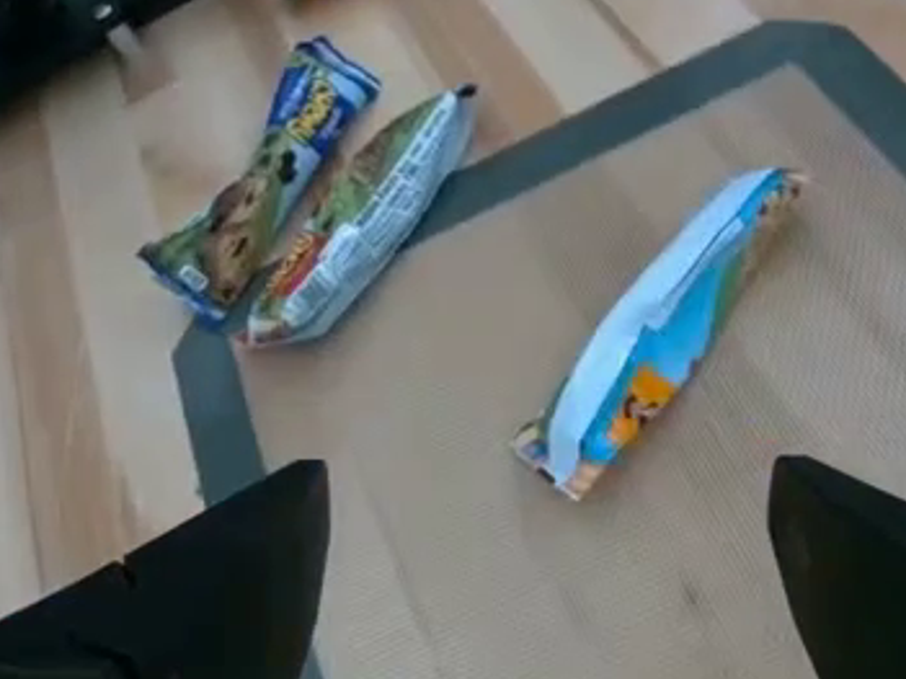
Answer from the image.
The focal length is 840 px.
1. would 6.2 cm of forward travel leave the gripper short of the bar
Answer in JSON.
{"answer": true}
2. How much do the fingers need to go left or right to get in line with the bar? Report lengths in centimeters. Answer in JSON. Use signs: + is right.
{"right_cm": 4.7}
